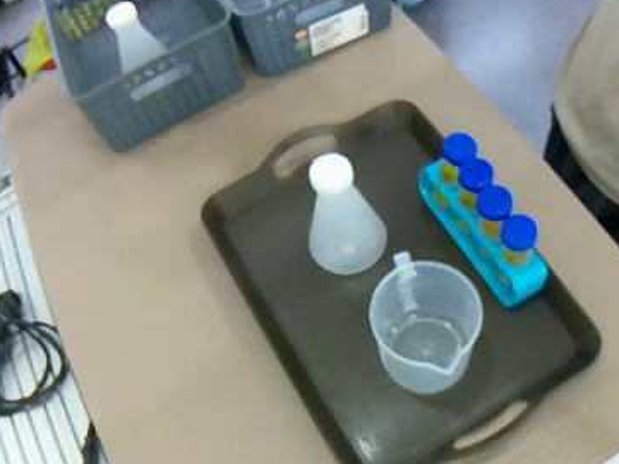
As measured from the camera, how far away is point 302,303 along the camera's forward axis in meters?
0.658

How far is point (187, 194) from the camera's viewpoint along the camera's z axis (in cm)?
76.4

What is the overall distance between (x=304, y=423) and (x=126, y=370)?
0.698 feet

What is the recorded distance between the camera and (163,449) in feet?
2.005

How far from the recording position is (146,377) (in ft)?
2.147

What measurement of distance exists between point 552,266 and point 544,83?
144.8 cm

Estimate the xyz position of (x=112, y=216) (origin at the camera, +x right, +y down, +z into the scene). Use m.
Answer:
(-0.251, -0.024, 0.770)

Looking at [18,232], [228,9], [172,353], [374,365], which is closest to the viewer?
[374,365]

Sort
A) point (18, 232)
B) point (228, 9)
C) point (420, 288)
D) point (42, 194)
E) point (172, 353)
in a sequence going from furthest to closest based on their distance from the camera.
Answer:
point (18, 232) → point (42, 194) → point (228, 9) → point (172, 353) → point (420, 288)

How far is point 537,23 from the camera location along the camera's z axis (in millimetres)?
2040

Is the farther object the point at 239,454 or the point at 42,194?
the point at 42,194

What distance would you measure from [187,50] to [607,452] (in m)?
0.646

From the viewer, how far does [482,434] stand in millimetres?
557

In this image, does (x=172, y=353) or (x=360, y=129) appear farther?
(x=360, y=129)

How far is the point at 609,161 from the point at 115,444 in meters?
0.658

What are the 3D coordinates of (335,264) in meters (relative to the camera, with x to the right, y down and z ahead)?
(0.027, 0.034, 0.654)

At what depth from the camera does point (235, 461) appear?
592mm

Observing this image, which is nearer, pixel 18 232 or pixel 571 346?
pixel 571 346

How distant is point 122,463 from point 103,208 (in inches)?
12.88

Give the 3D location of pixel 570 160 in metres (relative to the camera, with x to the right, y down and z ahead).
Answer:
(0.352, -0.106, 0.799)

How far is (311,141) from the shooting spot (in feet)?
2.511

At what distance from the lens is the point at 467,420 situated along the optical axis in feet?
1.856

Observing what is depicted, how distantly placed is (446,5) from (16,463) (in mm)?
1992
